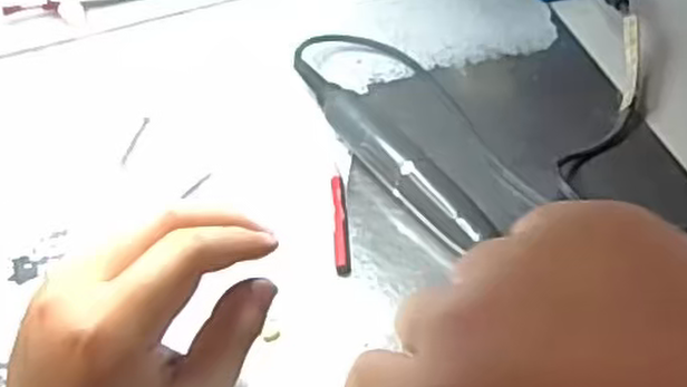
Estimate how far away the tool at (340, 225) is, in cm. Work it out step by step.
Edges: (337, 172), (344, 278)
Real size parallel to the image plane ≈ 5.8 cm
Apparent size = √((344 - 337)² + (278 - 172)²) = 106 px
Focal length ≈ 830 px
Depth = focal length · real size / apparent size = 830 · 5.8 / 106 = 45.4 cm
